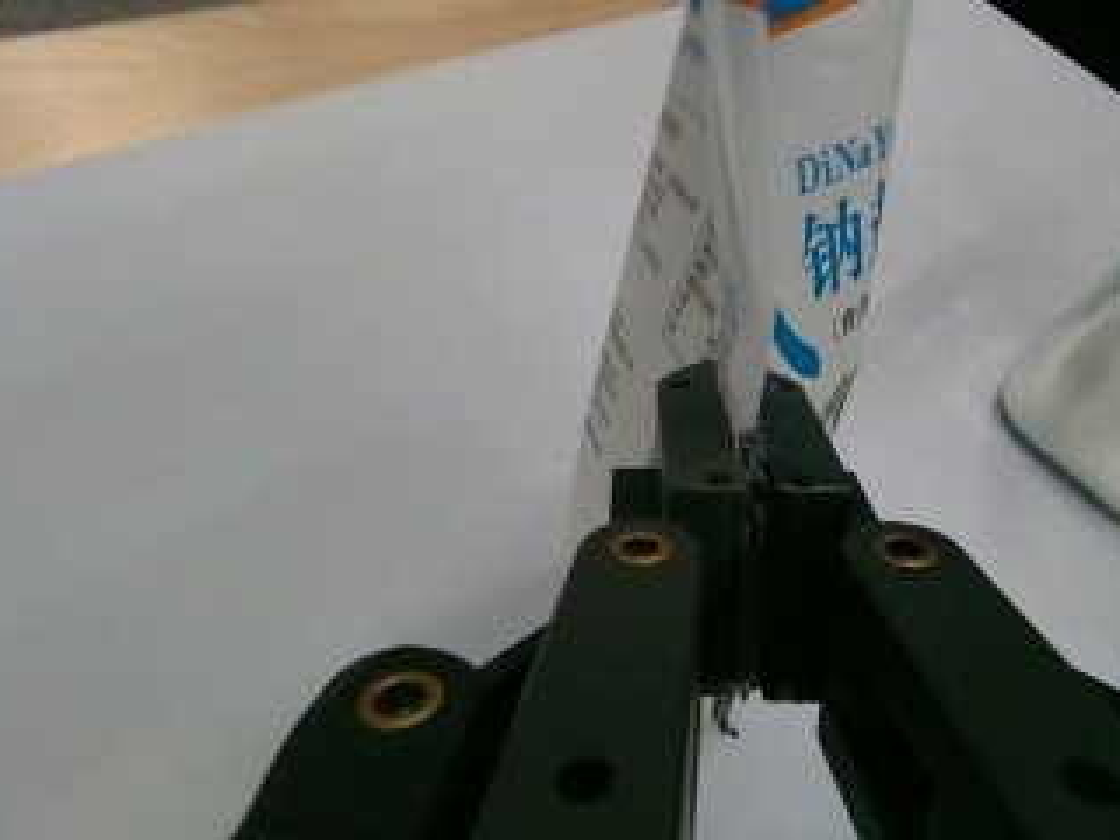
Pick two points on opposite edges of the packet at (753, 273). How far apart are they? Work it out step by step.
Real size ≈ 4.3 cm
Edge pixels: (630, 245), (865, 300)
Size in pixels = √((865 - 630)² + (300 - 245)²) = 241 px
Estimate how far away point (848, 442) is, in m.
0.25
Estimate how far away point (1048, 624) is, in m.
0.23
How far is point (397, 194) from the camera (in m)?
0.25
